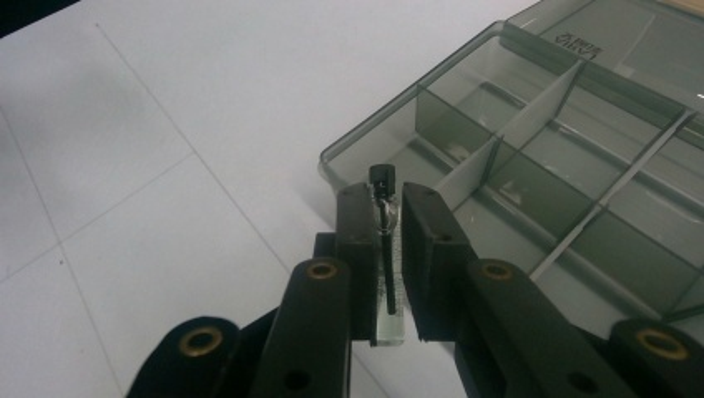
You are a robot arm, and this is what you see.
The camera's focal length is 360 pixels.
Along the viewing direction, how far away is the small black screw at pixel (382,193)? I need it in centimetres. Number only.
9.6

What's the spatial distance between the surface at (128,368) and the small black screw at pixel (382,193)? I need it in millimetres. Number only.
159

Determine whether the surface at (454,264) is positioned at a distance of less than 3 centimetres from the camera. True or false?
false

